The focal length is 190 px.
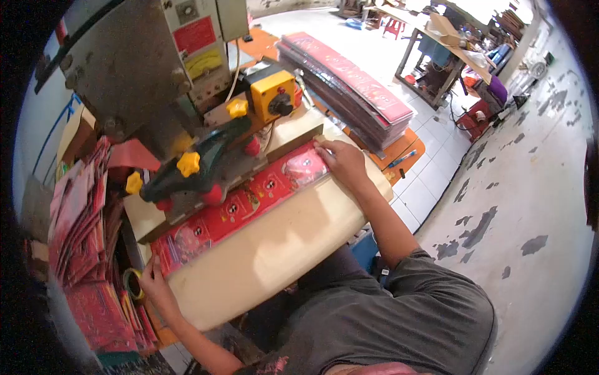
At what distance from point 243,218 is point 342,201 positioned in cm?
23.7

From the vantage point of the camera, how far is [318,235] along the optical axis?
41.7 centimetres

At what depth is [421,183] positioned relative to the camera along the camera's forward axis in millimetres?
1459

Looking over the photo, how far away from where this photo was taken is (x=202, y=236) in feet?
1.28

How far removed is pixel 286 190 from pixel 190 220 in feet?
0.83

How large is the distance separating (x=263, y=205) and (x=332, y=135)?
0.26m

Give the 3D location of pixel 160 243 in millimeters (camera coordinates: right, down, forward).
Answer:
(-383, 158, 373)

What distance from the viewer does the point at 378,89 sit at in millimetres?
463

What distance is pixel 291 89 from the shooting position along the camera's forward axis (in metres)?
0.31

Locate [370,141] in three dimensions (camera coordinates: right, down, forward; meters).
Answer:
(0.188, -0.120, 0.534)

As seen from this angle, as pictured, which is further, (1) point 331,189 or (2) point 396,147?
(2) point 396,147

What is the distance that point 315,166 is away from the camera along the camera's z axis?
1.567 ft

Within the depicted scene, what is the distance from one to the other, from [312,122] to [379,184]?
25.6 cm

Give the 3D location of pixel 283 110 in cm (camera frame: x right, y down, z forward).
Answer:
(-4.0, -12.4, 31.5)

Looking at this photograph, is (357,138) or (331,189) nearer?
(331,189)

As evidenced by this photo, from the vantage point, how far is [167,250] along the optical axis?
1.202 feet

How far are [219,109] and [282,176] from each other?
0.21 metres

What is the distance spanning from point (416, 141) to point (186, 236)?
0.73 m

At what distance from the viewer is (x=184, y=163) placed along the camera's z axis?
0.747 ft

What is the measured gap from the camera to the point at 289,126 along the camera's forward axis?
53.1 centimetres
